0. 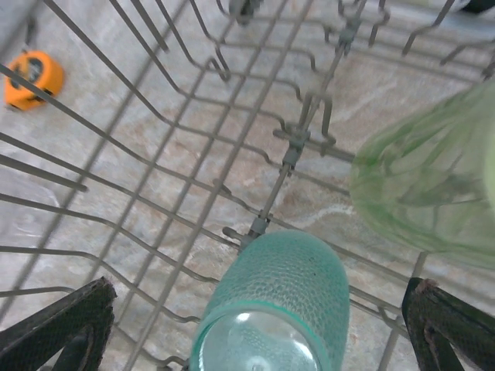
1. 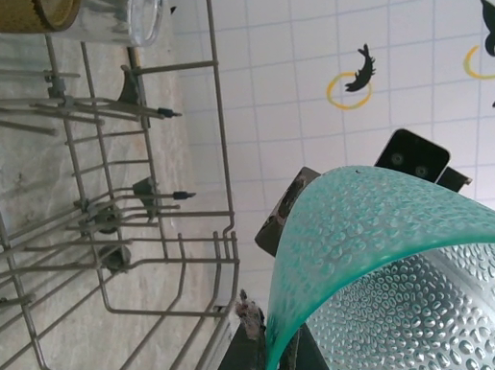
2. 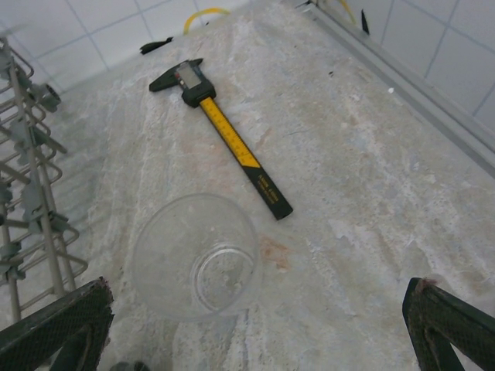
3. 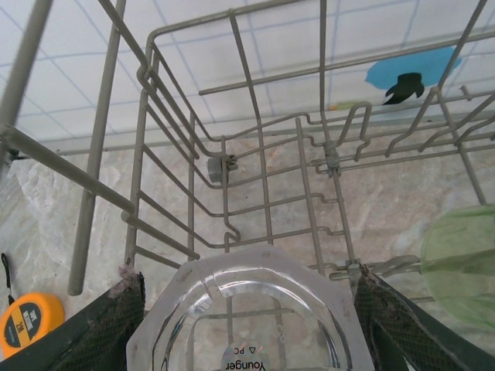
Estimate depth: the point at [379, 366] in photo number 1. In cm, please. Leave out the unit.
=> 13
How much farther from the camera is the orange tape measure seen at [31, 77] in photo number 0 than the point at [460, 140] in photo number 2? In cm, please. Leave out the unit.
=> 6
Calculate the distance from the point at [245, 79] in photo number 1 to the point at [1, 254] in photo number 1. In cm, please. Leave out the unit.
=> 54
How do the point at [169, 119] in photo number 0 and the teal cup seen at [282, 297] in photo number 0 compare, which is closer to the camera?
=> teal cup seen at [282, 297] in photo number 0
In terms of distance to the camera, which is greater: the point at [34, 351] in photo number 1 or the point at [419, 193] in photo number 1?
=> point at [34, 351] in photo number 1
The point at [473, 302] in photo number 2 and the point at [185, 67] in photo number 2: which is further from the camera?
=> point at [185, 67] in photo number 2
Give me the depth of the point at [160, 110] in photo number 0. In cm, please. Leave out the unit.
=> 31
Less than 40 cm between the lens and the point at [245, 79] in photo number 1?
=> no
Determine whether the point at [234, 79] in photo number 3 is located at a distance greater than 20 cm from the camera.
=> yes
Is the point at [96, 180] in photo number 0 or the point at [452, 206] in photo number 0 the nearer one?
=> point at [452, 206] in photo number 0
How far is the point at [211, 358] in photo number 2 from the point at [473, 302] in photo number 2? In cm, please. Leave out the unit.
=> 18
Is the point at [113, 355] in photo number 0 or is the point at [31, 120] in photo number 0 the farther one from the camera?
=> point at [31, 120] in photo number 0
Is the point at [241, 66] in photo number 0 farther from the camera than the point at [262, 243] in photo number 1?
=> yes
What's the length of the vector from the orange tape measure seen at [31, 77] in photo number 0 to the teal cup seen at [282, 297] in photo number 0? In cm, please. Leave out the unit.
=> 36
